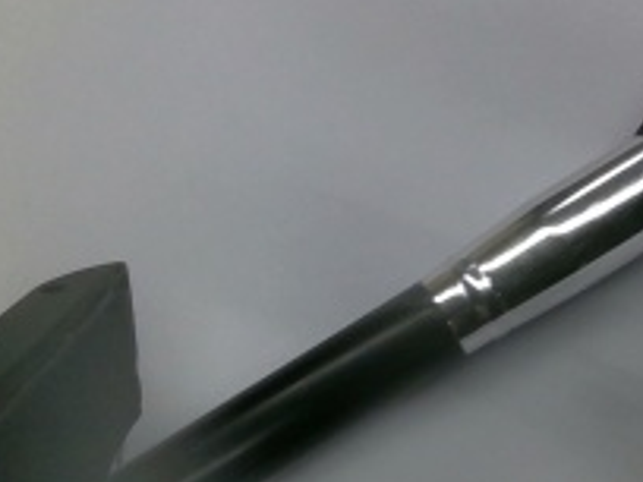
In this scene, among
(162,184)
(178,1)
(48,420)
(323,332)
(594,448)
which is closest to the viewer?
(48,420)

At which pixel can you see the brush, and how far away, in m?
(446, 329), 0.125 m

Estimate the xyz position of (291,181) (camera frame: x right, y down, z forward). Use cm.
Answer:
(-0.7, -1.4, 15.8)

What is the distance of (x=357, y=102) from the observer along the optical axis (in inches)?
6.37

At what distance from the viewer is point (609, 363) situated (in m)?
0.128

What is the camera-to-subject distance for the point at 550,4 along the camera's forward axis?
0.522 feet

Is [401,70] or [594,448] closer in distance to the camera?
[594,448]

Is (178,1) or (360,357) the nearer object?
(360,357)

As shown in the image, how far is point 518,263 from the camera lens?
12.3cm

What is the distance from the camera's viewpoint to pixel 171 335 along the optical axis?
15.2 centimetres

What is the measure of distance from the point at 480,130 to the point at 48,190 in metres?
0.105

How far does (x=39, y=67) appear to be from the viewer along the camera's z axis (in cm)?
18.9

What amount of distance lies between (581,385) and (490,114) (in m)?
0.063

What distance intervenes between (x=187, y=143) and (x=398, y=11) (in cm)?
6.1

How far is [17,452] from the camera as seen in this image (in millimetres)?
69

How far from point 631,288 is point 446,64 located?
0.067 m

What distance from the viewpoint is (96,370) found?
87 mm

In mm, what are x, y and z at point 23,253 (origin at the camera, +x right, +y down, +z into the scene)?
(-71, 3, 168)
